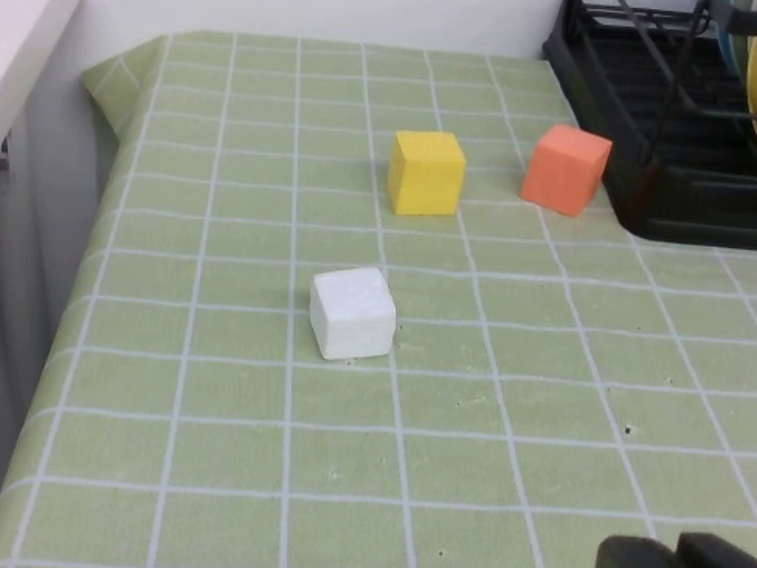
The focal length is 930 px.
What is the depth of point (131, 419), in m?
0.42
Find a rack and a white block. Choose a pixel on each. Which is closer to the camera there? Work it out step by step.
Rack: pixel (691, 177), depth: about 54.5 cm
White block: pixel (354, 312), depth: about 44.2 cm
Compare the depths: 44.2 < 54.5
Answer: white block
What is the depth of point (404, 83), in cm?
73.0
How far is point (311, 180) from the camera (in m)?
0.60
